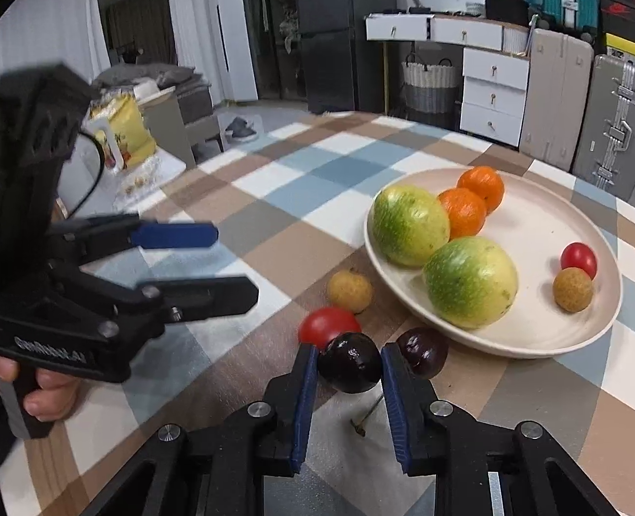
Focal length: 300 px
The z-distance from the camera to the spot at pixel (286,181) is 32 cm.
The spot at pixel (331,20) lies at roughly 151 cm from the camera.
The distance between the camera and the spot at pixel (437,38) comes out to 116 cm.
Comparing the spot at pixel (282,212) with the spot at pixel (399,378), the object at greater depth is the spot at pixel (282,212).
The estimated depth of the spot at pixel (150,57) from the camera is 323 cm.
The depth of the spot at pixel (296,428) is 7 cm.
